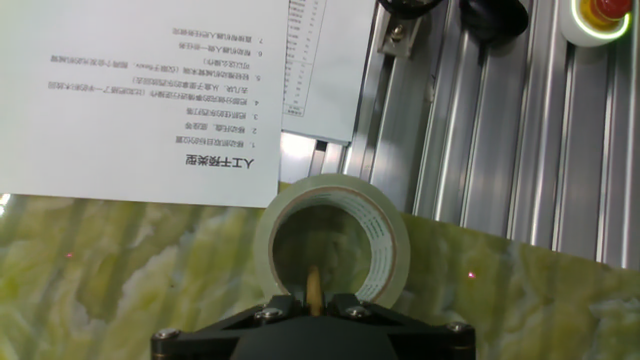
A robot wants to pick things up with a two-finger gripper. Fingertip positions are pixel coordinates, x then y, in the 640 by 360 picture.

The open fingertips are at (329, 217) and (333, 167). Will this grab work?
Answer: Yes

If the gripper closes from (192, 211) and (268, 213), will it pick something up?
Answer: No

